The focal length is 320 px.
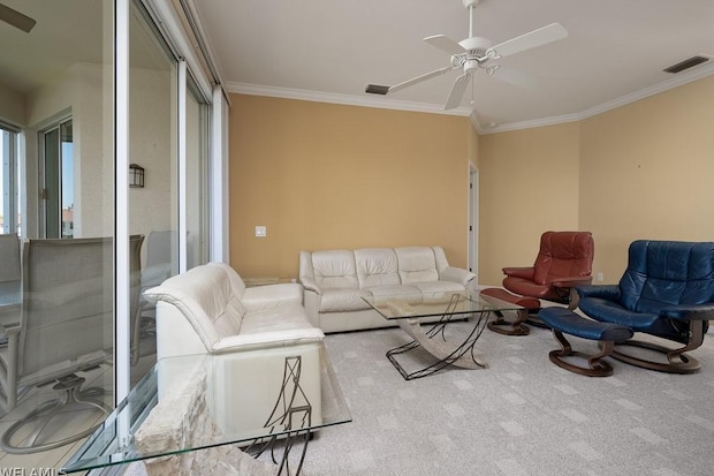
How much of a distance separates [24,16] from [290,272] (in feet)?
10.9

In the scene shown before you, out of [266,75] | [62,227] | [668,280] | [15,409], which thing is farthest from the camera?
[266,75]

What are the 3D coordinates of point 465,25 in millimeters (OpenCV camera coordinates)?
(938, -1828, 2777)

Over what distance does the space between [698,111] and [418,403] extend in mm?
4573

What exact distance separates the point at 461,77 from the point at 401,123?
6.93 ft

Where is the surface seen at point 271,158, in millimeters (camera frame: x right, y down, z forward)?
(-1108, -1022, 4123)

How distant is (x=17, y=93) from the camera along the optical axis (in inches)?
43.4

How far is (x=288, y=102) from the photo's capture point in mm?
4169

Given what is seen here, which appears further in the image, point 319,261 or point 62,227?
point 319,261

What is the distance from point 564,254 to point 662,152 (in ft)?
5.79

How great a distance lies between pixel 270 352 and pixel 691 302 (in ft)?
11.4

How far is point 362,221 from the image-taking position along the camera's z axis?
4.48m

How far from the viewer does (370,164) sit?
450cm

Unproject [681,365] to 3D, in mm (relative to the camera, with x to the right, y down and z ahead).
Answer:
(2539, 1003, 2527)

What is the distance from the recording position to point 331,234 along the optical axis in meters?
4.36

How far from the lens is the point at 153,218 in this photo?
2.18 metres

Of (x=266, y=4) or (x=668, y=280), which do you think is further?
(x=668, y=280)

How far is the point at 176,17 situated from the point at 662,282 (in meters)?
4.56

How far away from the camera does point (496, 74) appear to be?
2.51m

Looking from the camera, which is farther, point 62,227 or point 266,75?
point 266,75

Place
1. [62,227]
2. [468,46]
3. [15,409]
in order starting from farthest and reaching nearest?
[468,46]
[62,227]
[15,409]

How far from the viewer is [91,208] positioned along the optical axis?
1.50 metres

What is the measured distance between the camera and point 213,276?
2341 millimetres
